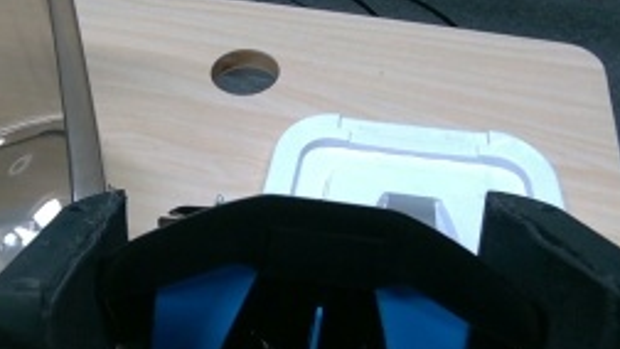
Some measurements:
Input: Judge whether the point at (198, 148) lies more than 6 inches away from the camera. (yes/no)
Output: Yes.
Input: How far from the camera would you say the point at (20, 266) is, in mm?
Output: 67 millimeters.
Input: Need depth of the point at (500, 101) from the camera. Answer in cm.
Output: 38.0 centimeters.
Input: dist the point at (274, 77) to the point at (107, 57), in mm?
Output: 127 millimeters.
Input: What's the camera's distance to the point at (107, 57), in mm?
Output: 391 millimeters.
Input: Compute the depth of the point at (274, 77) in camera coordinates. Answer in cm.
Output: 40.1 centimeters.
